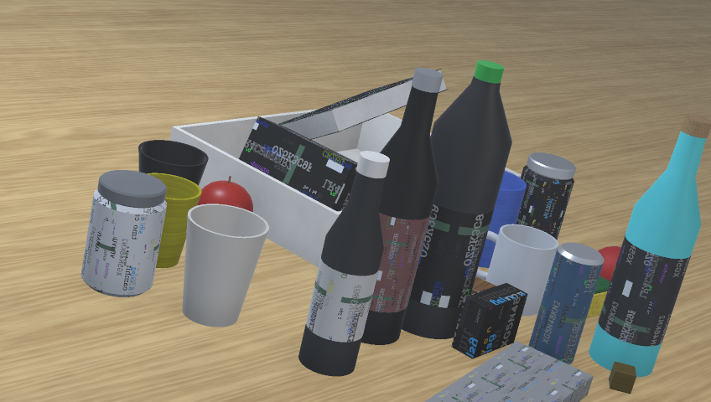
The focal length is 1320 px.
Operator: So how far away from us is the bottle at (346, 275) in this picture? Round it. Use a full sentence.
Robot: The photo places the bottle at (346, 275) at a depth of 130 cm.
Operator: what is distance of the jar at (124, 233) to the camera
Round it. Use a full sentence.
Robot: The depth at the jar at (124, 233) is 137 cm.
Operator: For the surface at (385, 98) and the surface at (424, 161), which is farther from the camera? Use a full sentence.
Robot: Between the surface at (385, 98) and the surface at (424, 161), the greater distance from the camera belongs to the surface at (385, 98).
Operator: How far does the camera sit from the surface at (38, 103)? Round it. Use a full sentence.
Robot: The distance between the lens and the surface at (38, 103) is 193 cm.
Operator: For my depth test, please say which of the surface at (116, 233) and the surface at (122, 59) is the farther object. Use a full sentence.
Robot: Of the two, the surface at (116, 233) and the surface at (122, 59), the farther is the surface at (122, 59).
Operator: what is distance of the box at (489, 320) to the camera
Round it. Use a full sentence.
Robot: The distance from the camera to the box at (489, 320) is 144 cm.
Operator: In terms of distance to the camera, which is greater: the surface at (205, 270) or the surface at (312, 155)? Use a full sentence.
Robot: Of the surface at (205, 270) and the surface at (312, 155), the one farther from the camera is the surface at (312, 155).
